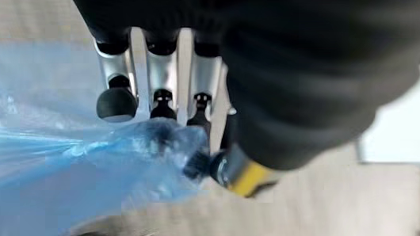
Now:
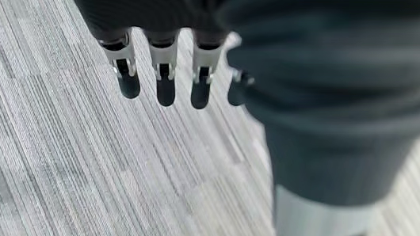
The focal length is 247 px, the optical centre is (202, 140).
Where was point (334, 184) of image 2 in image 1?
on the gripper
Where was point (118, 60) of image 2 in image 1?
on the gripper
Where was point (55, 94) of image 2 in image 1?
out of view
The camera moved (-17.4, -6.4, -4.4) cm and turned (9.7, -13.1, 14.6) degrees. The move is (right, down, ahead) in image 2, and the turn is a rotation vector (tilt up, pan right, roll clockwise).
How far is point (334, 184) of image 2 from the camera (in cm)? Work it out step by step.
In image 1: it moves with the camera, so can't triangulate
Estimated depth ≈ 6.4 cm
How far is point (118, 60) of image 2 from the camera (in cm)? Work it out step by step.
In image 1: it moves with the camera, so can't triangulate
Estimated depth ≈ 14.0 cm
